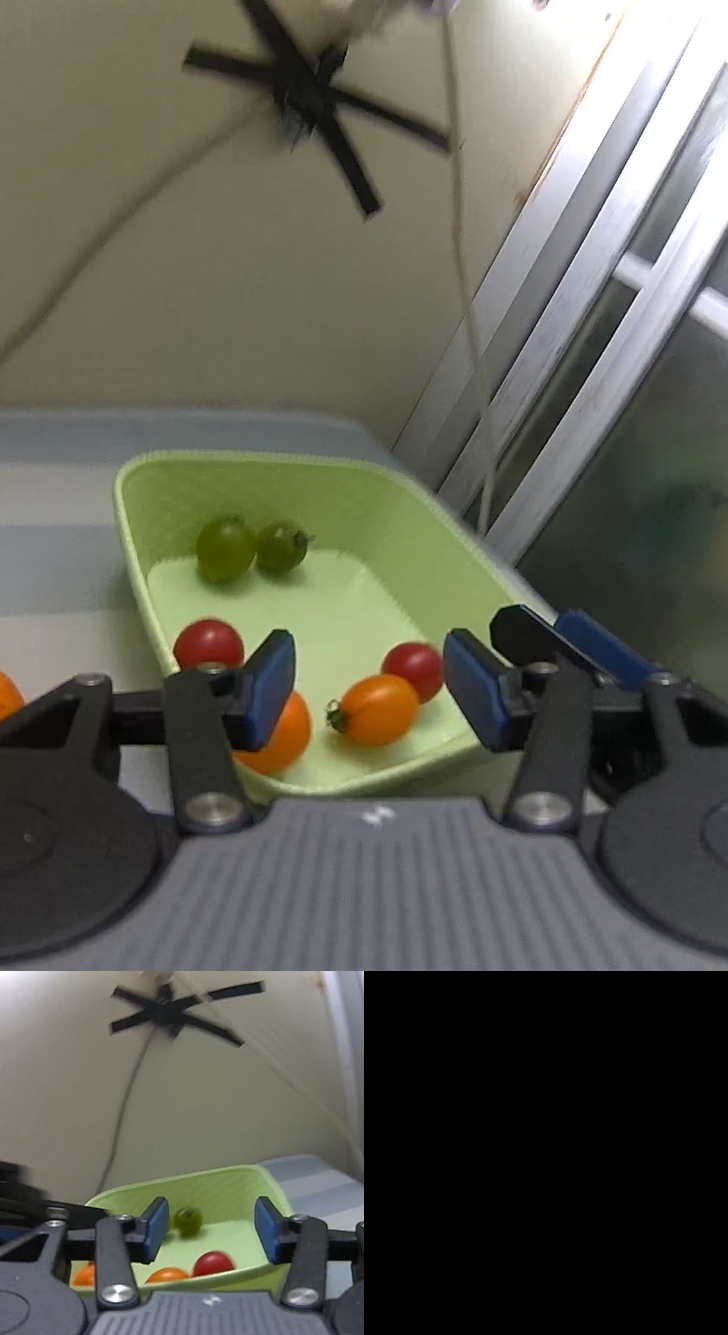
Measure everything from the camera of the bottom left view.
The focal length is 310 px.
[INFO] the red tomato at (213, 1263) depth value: 7.6 inches.
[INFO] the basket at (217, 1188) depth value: 11.8 inches.
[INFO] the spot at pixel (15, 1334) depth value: 1.7 inches.
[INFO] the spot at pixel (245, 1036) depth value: 16.7 inches.
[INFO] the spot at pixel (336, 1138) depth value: 18.1 inches.
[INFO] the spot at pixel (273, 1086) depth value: 17.4 inches.
